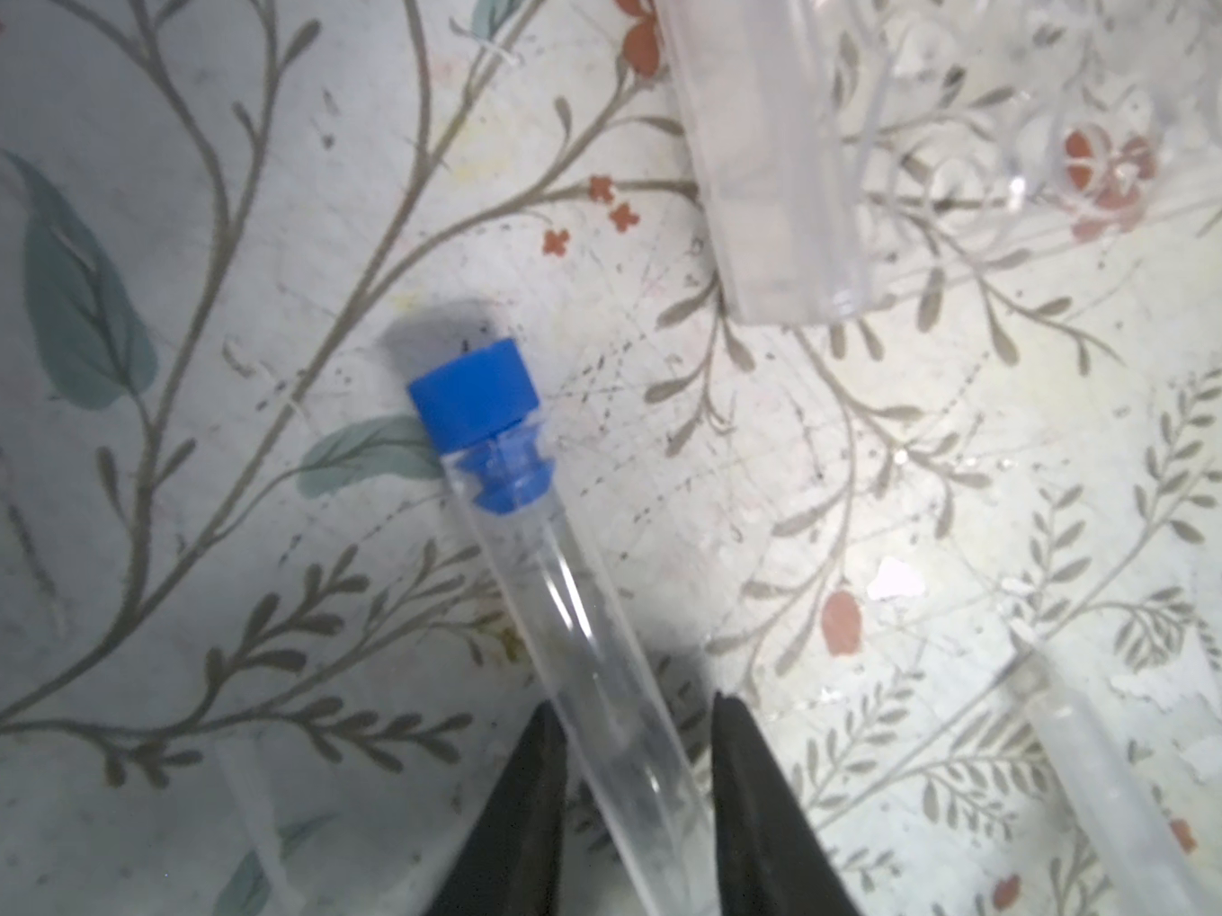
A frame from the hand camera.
1. open gripper how much for the blue plastic lid?
1.1 cm
2. How long is the blue plastic lid, measured along its longest visible side?
1.6 cm
3. distance from camera to the blue plastic lid?
Options: 3.9 cm | 8.5 cm | 39.8 cm | 18.4 cm
8.5 cm
